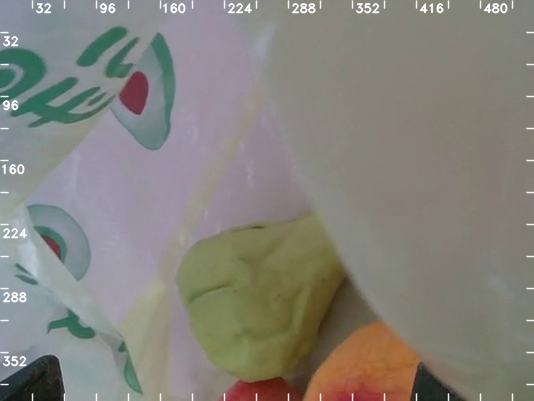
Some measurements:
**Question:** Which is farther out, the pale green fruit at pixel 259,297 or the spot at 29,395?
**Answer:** the pale green fruit at pixel 259,297

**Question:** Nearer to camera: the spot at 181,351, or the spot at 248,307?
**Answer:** the spot at 248,307

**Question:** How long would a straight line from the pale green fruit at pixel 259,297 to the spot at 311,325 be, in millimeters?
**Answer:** 25 millimetres

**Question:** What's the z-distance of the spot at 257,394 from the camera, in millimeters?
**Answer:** 181 millimetres

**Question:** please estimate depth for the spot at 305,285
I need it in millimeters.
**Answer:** 178 millimetres

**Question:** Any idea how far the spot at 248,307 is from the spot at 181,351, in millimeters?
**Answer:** 91 millimetres

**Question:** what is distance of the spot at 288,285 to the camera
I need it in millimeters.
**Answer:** 177 millimetres

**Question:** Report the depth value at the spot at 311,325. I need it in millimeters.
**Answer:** 181 millimetres

